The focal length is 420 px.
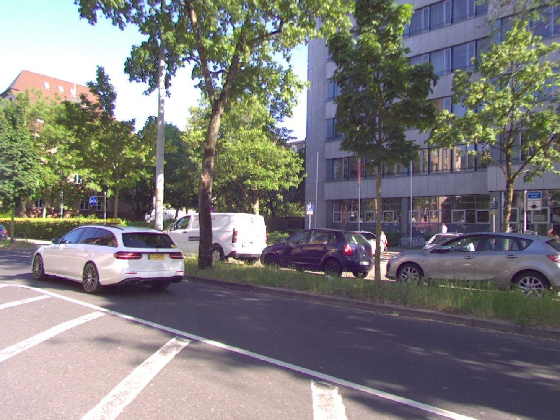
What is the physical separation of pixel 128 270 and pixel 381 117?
20.8 ft

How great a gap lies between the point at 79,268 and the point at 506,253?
30.7 ft

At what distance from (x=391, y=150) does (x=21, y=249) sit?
23.5 meters

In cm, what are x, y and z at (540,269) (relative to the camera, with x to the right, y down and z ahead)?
(536, 118, 857)

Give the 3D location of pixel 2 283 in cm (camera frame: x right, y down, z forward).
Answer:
(-659, 170, 998)

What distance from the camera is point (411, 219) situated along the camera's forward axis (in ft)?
102

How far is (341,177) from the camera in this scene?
38341 millimetres

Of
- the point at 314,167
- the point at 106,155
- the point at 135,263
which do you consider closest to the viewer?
the point at 135,263

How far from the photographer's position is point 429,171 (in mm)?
32850

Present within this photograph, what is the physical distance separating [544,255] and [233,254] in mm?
9686

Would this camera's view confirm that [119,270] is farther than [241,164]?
No

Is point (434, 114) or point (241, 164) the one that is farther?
point (241, 164)

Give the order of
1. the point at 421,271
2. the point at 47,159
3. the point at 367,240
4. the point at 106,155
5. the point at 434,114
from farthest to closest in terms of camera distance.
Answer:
the point at 47,159
the point at 106,155
the point at 367,240
the point at 421,271
the point at 434,114

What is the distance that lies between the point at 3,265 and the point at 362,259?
1289cm

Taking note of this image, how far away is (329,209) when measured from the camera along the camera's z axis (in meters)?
39.1

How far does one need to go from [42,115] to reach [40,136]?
3429mm

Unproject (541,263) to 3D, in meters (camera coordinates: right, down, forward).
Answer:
(5.42, 1.07, 8.64)

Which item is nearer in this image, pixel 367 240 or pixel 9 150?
pixel 367 240

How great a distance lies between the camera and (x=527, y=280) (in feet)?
29.0

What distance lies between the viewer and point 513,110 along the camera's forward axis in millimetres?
17035

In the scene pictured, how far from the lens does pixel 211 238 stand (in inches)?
510

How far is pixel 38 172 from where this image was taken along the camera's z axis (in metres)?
26.0

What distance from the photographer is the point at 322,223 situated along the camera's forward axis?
1577 inches
